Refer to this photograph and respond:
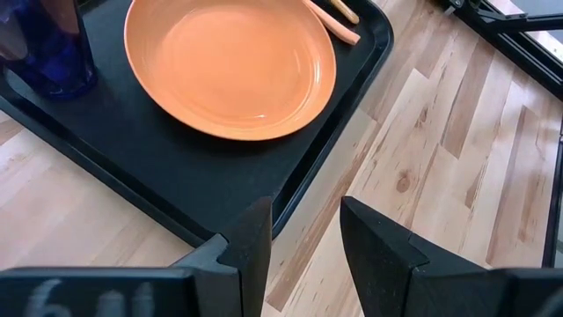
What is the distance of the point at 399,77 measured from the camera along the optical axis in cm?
45.8

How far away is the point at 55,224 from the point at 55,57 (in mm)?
148

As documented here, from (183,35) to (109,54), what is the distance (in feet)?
0.28

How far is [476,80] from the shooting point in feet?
1.71

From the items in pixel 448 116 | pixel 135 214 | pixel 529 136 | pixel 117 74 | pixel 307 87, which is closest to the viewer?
pixel 135 214

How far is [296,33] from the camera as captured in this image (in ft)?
1.30

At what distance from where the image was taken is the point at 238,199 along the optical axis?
31.1 centimetres

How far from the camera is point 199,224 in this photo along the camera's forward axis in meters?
0.29

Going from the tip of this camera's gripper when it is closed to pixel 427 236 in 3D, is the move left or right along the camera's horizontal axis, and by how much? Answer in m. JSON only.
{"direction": "right", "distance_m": 0.182}

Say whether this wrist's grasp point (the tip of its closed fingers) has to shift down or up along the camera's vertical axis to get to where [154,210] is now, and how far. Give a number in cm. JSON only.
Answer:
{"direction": "down", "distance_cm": 2.8}

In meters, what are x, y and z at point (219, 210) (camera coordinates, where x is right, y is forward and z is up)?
(-0.068, 0.301, -0.051)

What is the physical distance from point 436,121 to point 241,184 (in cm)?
33.2

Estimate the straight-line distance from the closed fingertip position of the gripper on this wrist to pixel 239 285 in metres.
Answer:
0.06

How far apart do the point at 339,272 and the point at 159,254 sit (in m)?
0.19

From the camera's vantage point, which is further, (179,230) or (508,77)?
(508,77)

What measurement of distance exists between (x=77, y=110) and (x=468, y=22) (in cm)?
68.7

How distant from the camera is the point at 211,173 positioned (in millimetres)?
312

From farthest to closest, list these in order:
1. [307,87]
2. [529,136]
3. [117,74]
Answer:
[529,136] > [307,87] > [117,74]

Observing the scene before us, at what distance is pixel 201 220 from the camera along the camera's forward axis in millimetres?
292

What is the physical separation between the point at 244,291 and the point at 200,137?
0.28 m

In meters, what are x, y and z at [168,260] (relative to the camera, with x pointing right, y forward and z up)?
(-0.110, 0.272, -0.095)

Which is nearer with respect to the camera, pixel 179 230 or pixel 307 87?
pixel 179 230

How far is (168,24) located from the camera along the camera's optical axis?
1.125 ft

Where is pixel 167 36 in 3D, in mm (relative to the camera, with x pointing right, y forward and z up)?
(-139, 340, 150)

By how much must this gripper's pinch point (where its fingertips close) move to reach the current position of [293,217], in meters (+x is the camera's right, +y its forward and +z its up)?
(0.001, 0.216, -0.045)

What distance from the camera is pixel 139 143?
0.30 metres

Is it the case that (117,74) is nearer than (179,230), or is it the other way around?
(179,230)
